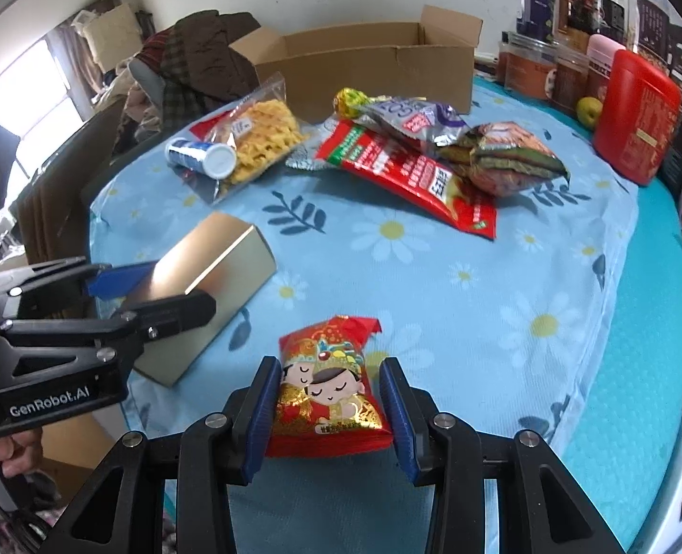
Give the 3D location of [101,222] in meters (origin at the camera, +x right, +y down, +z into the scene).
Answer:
(-0.251, -0.060, 0.228)

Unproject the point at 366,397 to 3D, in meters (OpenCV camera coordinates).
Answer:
(0.009, 0.040, 0.092)

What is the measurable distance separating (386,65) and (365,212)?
17.2 centimetres

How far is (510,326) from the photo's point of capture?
0.136 meters

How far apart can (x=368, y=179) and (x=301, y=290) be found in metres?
0.084

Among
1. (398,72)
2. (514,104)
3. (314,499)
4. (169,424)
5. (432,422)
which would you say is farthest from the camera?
(514,104)

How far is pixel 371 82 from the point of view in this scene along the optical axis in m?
0.251

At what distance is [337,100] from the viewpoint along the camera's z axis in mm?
203

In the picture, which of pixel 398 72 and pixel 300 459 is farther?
pixel 398 72

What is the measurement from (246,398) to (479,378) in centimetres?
10.4

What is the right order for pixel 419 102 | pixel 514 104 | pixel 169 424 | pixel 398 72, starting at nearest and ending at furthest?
pixel 169 424 < pixel 419 102 < pixel 398 72 < pixel 514 104

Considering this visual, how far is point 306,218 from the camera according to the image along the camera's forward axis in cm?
20.2

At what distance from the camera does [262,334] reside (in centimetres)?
15.3

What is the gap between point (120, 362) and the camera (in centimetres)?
7.5

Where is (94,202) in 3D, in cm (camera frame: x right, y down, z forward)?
(-33.1, -10.5, 28.3)

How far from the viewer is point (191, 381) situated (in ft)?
0.456

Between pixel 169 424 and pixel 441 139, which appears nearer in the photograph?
pixel 169 424

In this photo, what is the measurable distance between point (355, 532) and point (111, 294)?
0.574 feet

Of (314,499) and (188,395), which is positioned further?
(188,395)

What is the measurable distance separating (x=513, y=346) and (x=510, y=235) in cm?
8.0

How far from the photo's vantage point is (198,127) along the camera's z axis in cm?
27.5

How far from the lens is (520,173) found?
0.506ft

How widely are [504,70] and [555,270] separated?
0.430 meters
